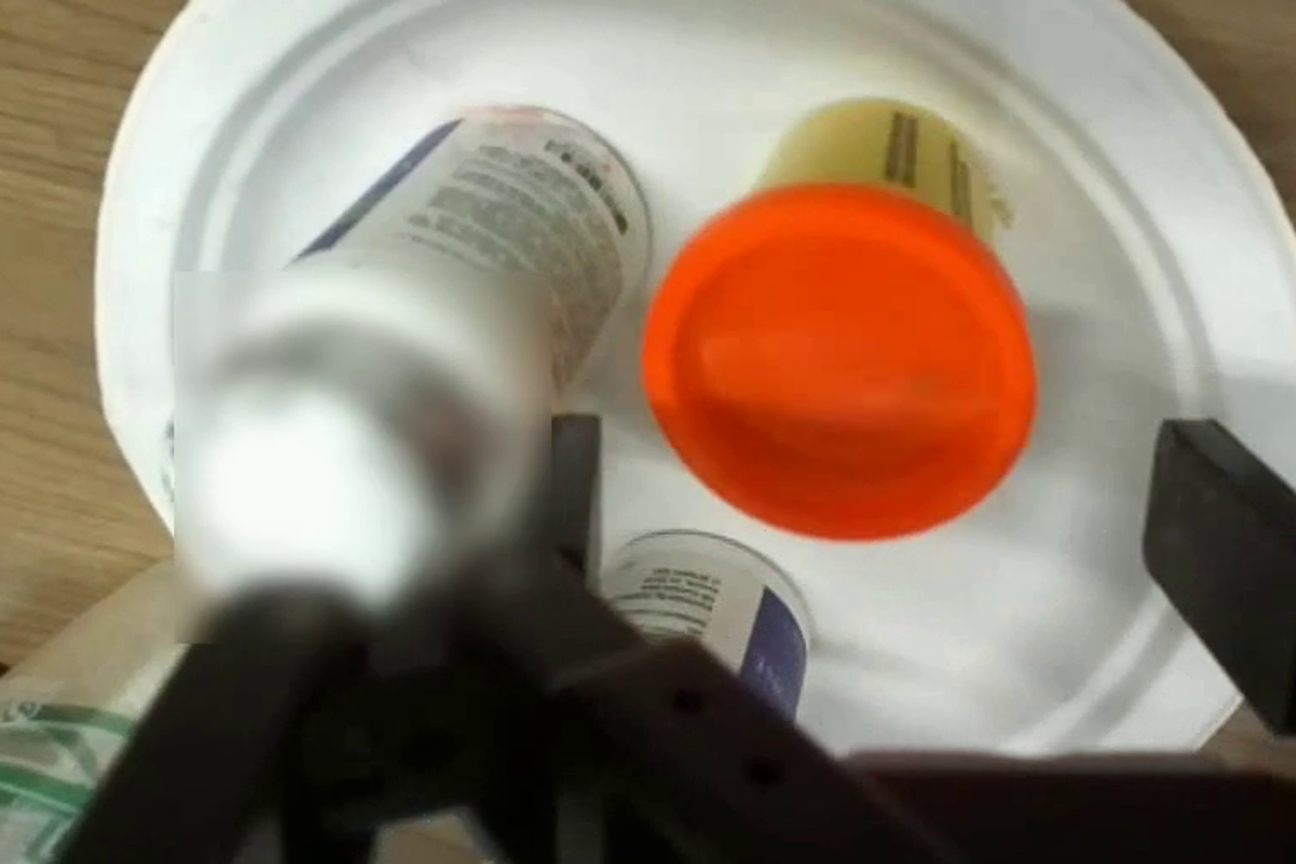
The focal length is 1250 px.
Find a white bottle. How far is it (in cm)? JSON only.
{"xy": [390, 367], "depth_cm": 15.7}
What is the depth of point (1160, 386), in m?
0.20
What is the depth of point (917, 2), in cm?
17.3
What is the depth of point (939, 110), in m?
0.19
